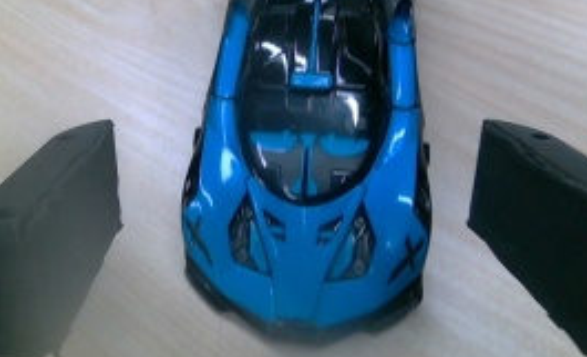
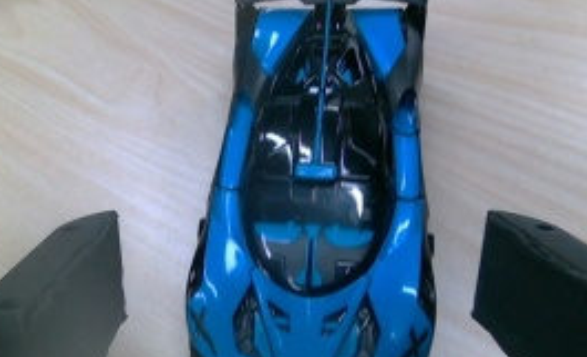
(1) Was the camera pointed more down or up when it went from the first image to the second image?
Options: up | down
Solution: up
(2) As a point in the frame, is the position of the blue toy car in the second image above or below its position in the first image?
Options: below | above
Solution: below
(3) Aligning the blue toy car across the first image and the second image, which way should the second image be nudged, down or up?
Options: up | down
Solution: up
